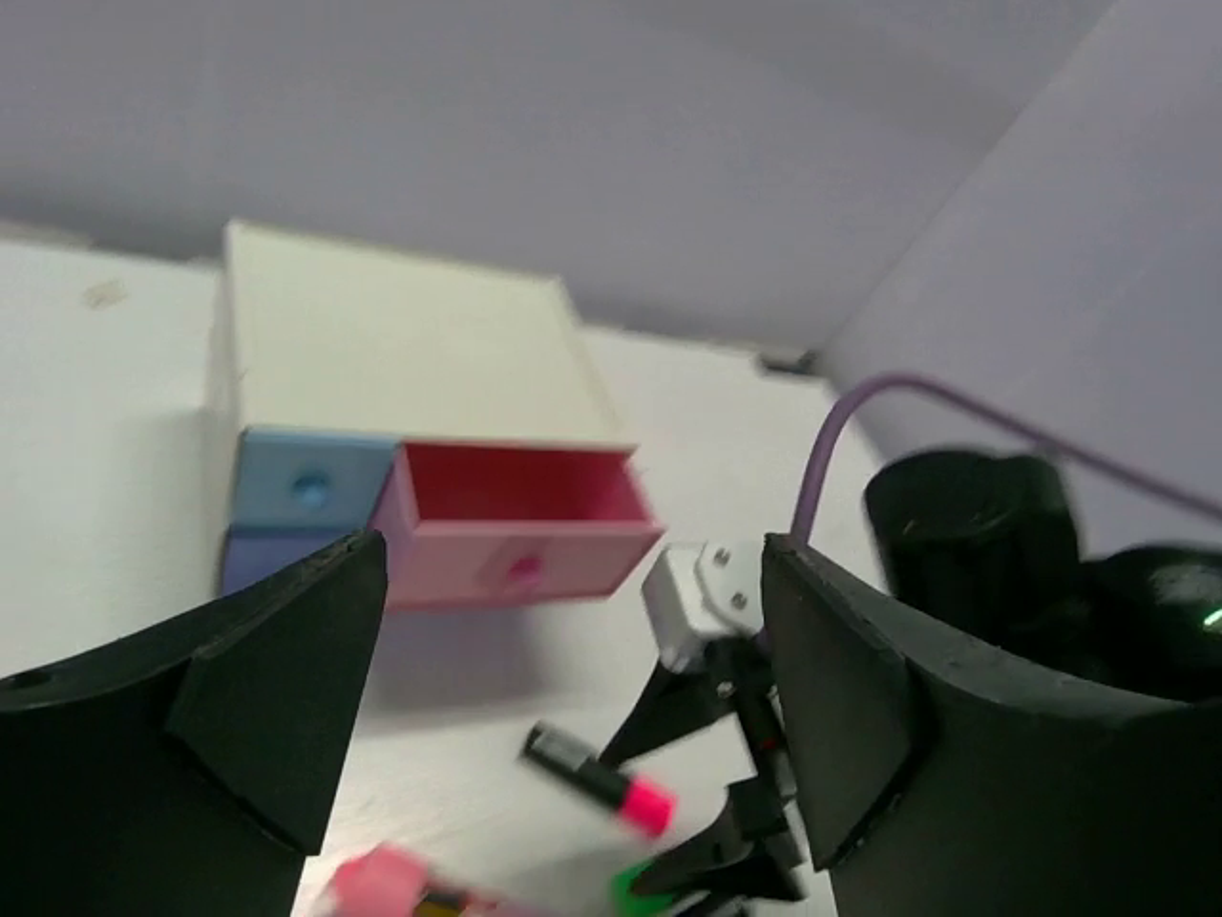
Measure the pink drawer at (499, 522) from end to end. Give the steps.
True size: about 15.8 cm
Endpoints: (377, 527), (651, 516)
Apparent size = sqrt((651 - 377)^2 + (527 - 516)^2) = 274 px
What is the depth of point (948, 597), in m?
0.27
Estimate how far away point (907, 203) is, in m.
0.92
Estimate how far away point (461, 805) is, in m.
0.44
